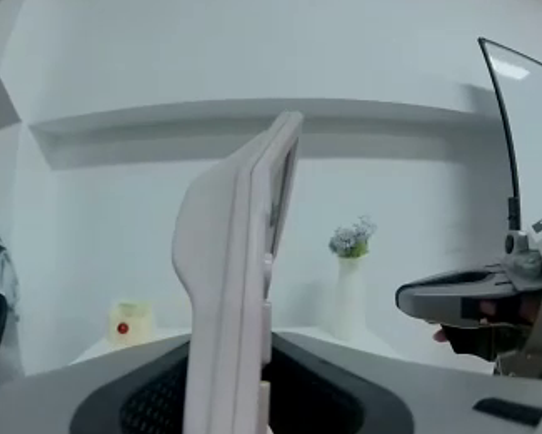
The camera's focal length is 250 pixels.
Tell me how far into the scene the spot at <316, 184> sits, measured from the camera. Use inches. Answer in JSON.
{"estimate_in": 36.0}
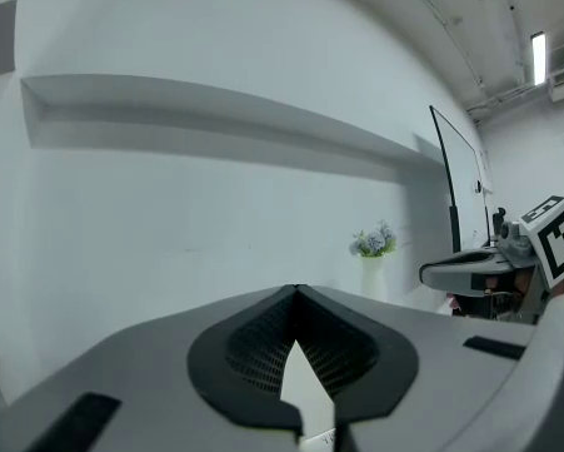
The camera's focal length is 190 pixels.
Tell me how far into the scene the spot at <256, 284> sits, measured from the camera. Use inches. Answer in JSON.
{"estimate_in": 24.5}
